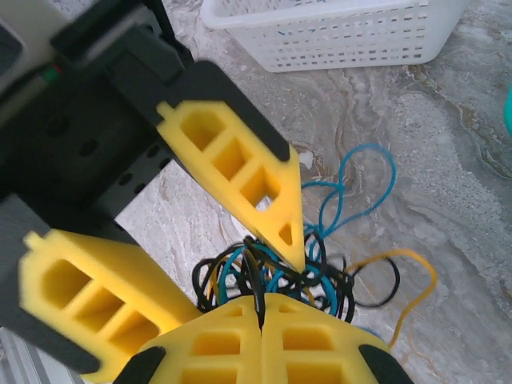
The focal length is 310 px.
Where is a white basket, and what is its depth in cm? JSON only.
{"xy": [290, 35], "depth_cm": 30.4}
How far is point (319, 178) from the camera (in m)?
0.31
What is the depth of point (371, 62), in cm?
33.0
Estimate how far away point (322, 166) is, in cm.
31.2
